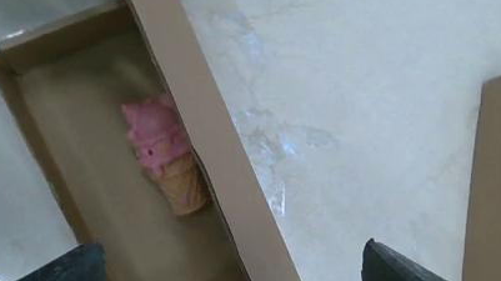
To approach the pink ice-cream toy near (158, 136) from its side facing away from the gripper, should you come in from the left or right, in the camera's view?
left
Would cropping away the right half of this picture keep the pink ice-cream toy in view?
yes
